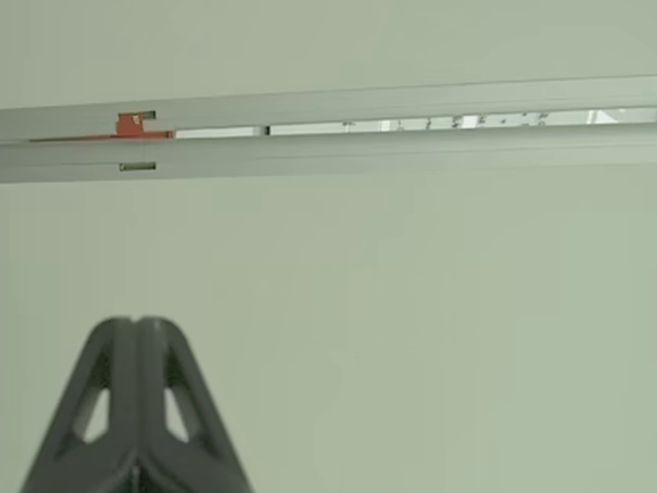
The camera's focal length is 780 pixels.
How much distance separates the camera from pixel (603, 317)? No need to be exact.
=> 89 centimeters from the camera.
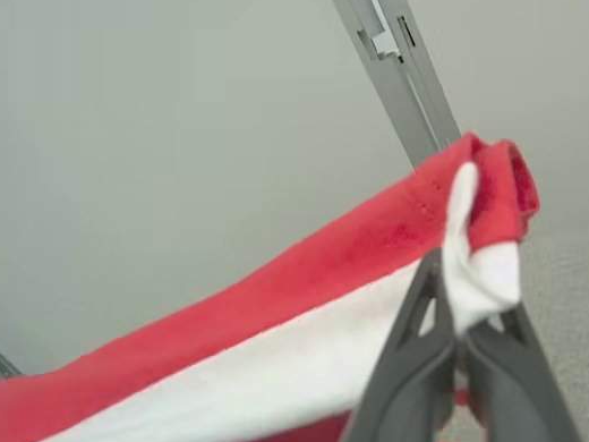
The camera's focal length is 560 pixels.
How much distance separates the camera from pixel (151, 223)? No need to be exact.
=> 92 centimeters from the camera.
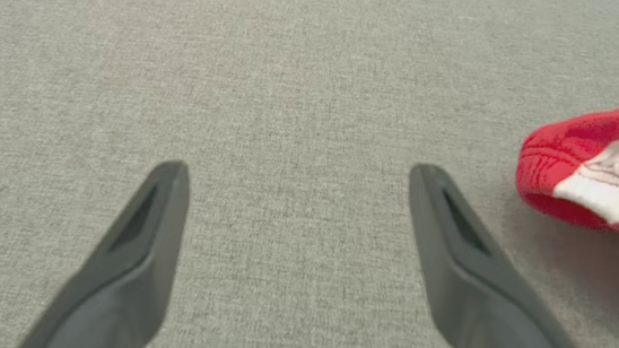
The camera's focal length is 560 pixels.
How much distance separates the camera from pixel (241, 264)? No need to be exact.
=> 19 centimeters from the camera.
